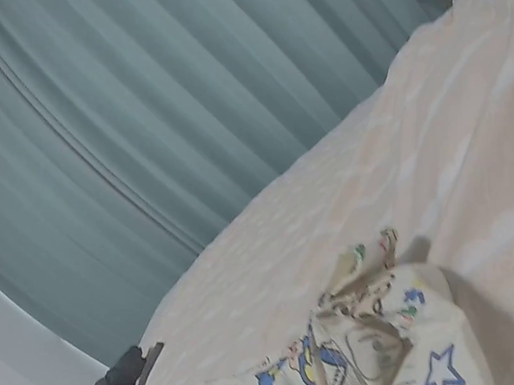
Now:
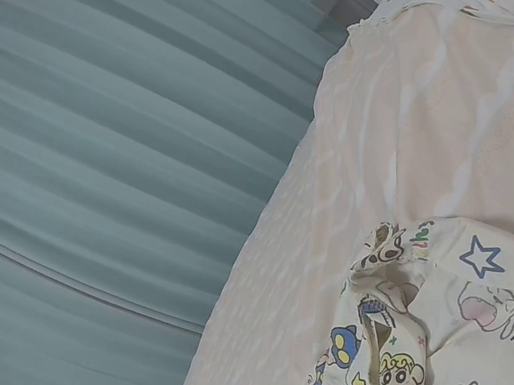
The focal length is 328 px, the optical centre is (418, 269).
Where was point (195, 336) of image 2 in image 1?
[193, 255]
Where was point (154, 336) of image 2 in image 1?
[154, 240]
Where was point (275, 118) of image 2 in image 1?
[346, 71]
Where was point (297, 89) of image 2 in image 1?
[378, 49]
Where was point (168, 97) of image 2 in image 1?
[249, 12]
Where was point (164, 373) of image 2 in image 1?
[151, 278]
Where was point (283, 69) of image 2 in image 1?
[372, 25]
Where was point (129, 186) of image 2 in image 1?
[180, 86]
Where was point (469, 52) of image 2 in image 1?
out of view
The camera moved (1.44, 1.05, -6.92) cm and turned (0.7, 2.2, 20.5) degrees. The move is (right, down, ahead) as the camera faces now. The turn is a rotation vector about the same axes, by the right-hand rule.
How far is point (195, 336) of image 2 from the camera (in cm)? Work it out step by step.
Match in image 1: (193, 255)
Lens distortion: too large to triangulate
Estimated depth ≈ 158.0 cm
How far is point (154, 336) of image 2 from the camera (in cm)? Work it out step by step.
Match in image 1: (154, 240)
Lens distortion: too large to triangulate
Estimated depth ≈ 147.2 cm
